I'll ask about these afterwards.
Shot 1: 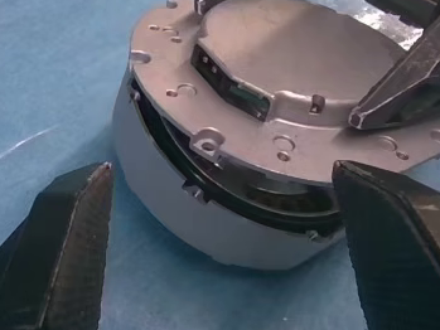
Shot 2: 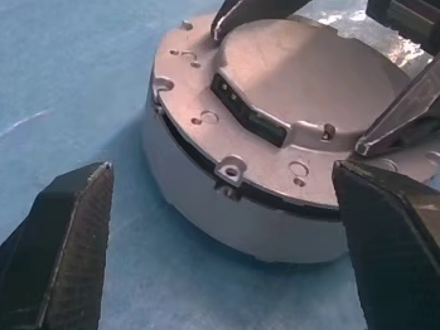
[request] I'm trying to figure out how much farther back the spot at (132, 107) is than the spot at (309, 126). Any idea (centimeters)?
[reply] Roughly 5.0 cm.
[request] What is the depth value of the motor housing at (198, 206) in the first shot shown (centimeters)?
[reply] The camera is 13.6 cm from the motor housing at (198, 206) in the first shot shown.
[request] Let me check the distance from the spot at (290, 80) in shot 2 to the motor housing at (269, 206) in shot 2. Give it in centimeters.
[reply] The distance is about 4.3 cm.
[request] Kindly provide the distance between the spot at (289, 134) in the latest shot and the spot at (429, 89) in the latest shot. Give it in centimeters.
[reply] Approximately 3.9 cm.
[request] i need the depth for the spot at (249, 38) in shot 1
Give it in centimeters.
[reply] Looks like 14.1 cm.
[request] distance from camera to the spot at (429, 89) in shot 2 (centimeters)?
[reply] Maybe 14.0 cm.
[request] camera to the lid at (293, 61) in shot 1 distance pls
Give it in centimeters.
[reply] It's about 13.7 cm away.
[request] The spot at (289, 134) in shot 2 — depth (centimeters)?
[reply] Roughly 14.2 cm.
